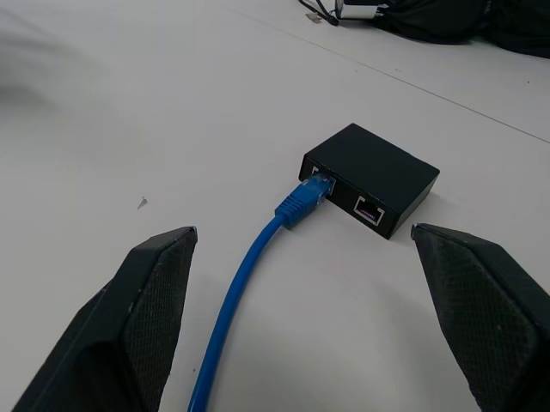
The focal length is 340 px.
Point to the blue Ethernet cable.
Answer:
[258, 250]

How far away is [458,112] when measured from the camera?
0.874 ft

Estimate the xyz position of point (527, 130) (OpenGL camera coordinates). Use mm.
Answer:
(198, 58, -259)

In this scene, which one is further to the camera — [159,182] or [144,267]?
[159,182]

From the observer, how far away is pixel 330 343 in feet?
0.398

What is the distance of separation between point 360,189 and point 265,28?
0.270 meters

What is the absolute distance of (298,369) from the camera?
0.114 m

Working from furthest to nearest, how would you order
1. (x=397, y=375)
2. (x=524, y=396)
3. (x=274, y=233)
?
(x=274, y=233) > (x=397, y=375) > (x=524, y=396)

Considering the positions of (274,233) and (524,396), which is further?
(274,233)

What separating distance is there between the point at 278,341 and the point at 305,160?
0.091 m

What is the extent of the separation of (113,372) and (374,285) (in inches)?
4.28

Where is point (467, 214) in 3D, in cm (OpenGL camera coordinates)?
(10.7, -0.5, -18.2)

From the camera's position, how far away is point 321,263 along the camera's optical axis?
0.484 ft

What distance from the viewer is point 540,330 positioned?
0.186 ft

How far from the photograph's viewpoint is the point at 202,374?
0.350 feet

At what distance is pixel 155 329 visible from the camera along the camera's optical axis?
6.9 centimetres

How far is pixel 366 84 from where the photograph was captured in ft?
0.926
